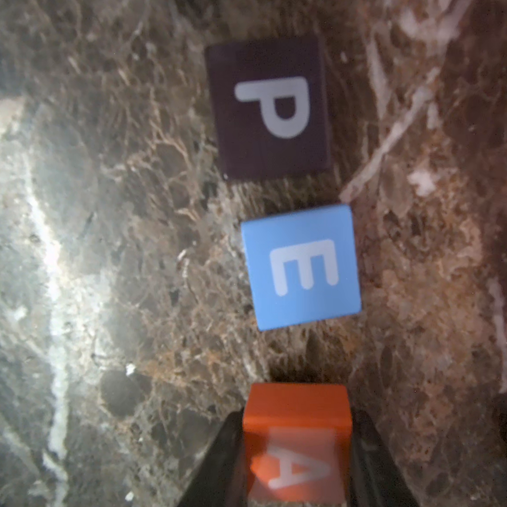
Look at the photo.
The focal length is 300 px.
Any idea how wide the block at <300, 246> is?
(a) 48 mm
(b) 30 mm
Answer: b
